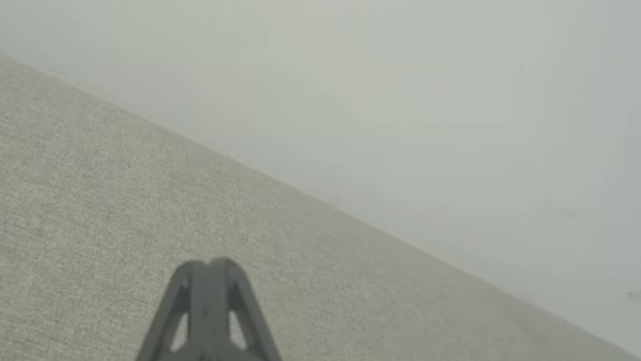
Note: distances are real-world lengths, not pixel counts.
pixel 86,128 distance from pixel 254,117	29 centimetres.
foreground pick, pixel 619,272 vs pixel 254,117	Pixel 254,117.
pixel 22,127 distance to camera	32 centimetres.
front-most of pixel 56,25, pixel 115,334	Pixel 115,334.
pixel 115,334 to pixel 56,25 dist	44 centimetres.
